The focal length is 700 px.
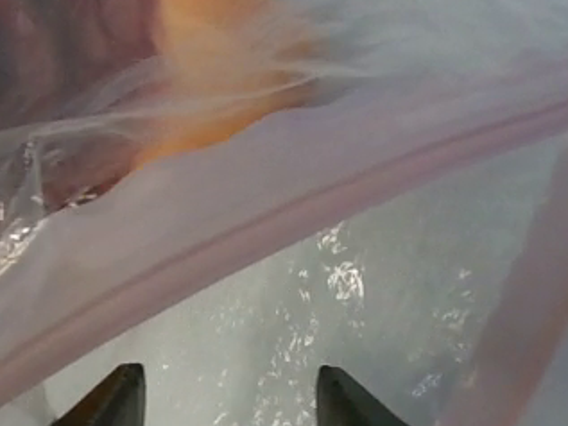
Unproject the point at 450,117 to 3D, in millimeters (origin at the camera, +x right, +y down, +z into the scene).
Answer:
(37, -21, 161)

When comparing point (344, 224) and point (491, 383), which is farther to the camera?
point (344, 224)

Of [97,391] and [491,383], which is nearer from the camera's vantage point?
[97,391]

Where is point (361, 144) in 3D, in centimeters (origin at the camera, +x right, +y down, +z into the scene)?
(1.7, -1.5, 16.2)

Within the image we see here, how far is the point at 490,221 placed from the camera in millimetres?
165

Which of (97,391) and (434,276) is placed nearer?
(97,391)

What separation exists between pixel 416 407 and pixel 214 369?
6.0 cm

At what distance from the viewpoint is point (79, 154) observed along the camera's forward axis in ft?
0.581

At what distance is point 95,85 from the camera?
18.0 centimetres

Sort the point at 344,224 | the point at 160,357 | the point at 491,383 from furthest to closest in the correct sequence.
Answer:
the point at 160,357, the point at 344,224, the point at 491,383

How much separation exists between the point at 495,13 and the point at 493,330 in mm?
73

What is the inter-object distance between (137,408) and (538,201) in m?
0.098

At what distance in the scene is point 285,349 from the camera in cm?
18.6

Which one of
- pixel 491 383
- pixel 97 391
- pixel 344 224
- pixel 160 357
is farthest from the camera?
pixel 160 357

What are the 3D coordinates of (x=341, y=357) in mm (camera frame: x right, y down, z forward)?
(15, 37, 178)

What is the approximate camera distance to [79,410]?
4.41 inches

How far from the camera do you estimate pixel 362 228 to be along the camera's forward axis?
180 mm

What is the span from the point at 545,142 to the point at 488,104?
0.015 metres

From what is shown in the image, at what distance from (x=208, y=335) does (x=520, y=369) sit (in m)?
0.086

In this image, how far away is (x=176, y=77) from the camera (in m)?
0.175

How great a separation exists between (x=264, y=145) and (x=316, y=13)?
42 millimetres

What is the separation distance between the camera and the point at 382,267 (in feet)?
0.578

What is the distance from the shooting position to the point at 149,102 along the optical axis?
17.6 cm
